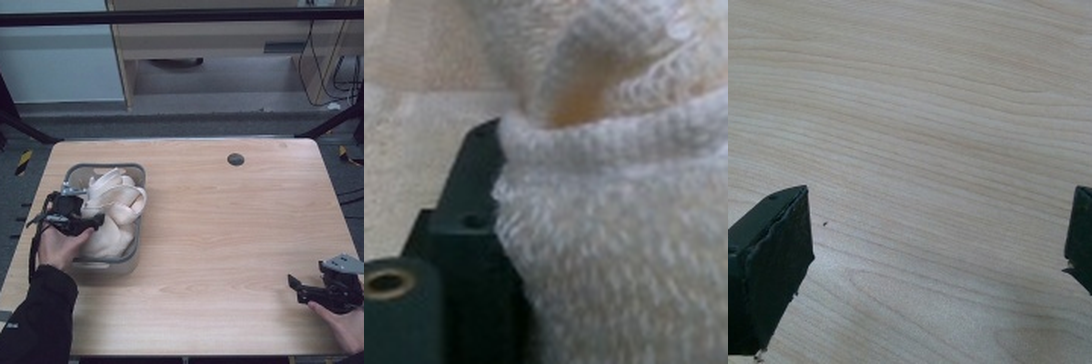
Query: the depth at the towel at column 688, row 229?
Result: 7.0 centimeters
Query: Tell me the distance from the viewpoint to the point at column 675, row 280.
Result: 7.1 centimeters
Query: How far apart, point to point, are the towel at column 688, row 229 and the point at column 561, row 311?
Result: 1.8 centimeters
